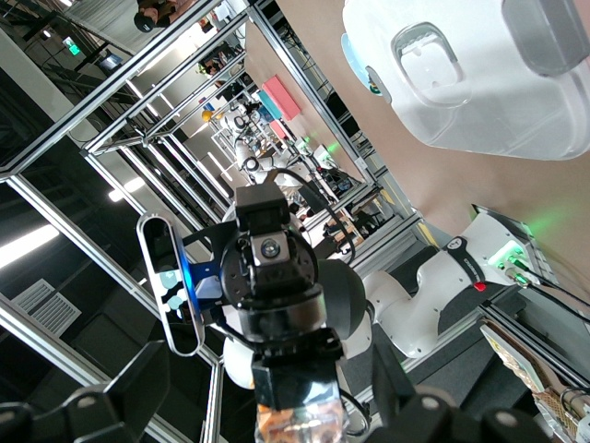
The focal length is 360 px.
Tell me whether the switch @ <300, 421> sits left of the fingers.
No.
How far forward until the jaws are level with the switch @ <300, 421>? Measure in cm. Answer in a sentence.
Counting only the direction the gripper points, the switch @ <300, 421> is ahead of the jaw tips by 9.9 cm.
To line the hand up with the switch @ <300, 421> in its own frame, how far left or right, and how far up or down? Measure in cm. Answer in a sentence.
The sideways and vertical offset from the gripper's axis to the switch @ <300, 421> is 1.5 cm right and 10.6 cm down.
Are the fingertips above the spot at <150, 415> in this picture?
Yes.
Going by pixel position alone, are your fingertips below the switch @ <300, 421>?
No.
